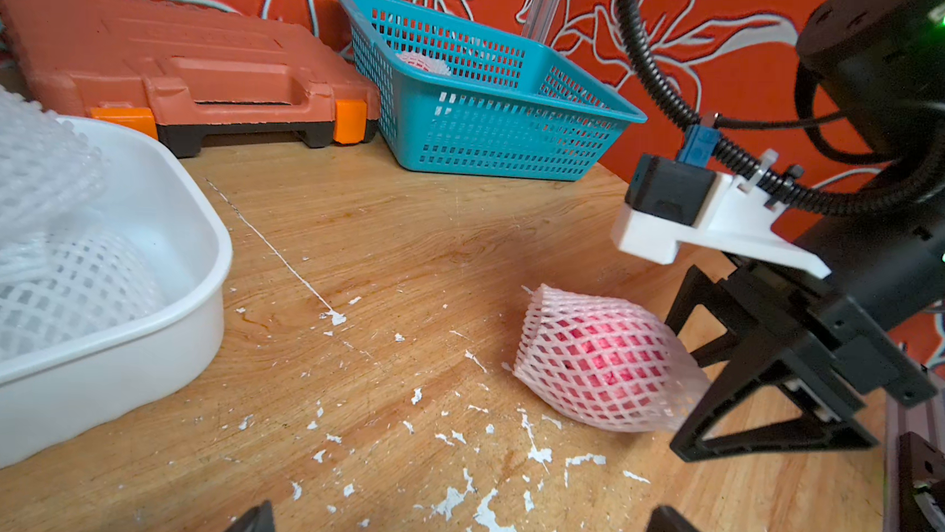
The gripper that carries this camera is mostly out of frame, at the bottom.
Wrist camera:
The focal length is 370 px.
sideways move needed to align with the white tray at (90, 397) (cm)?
Left by 15.1cm

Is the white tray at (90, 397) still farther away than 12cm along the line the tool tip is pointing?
No

